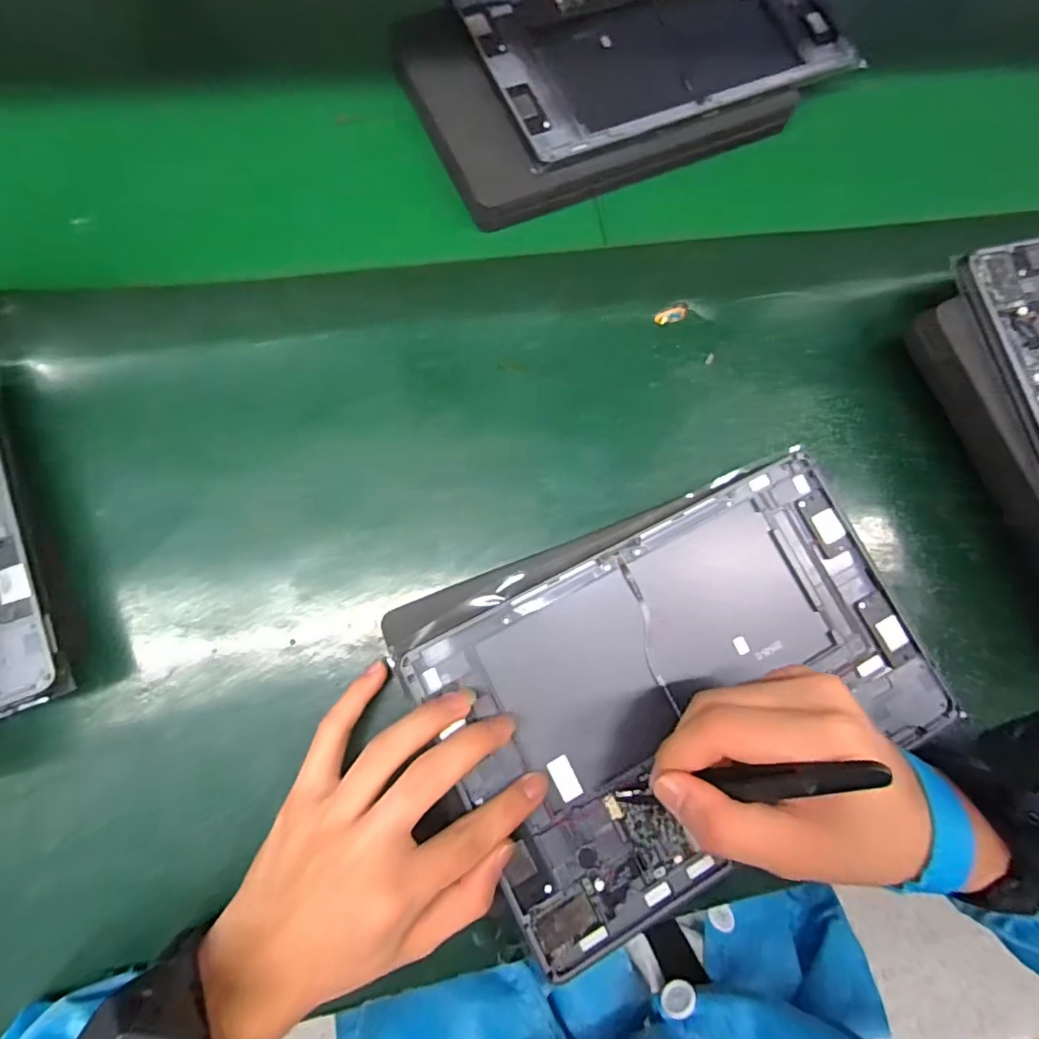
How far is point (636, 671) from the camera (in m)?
0.28
